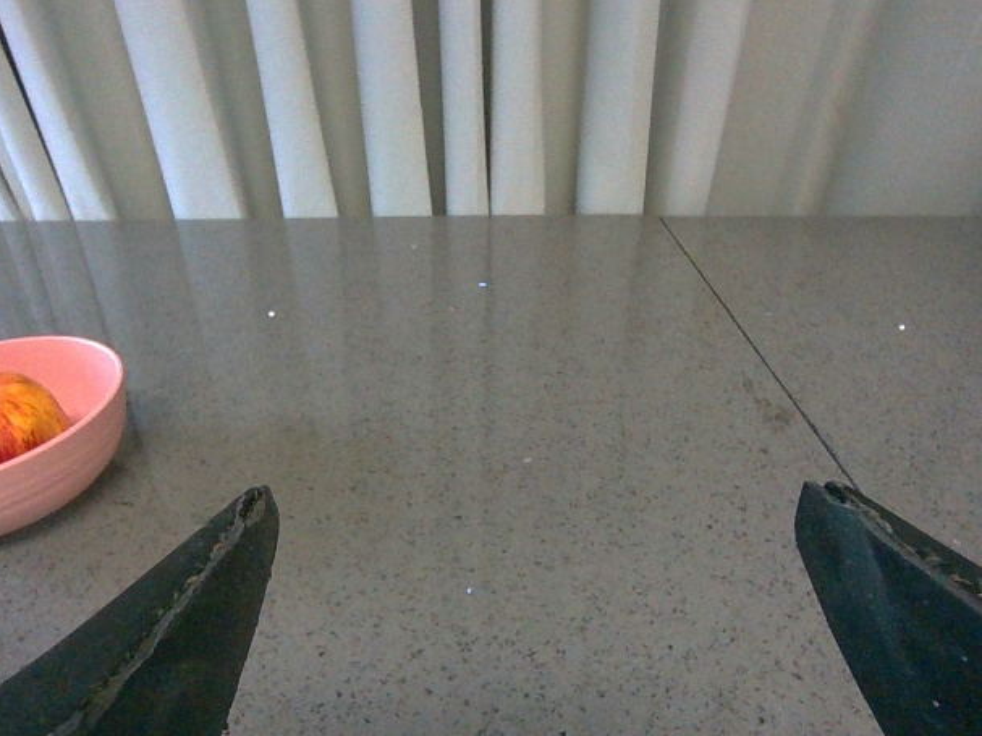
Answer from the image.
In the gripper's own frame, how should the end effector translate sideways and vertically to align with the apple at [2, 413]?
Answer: 22 cm to the left; 10 cm down
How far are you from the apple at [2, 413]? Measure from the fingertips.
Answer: 30 cm
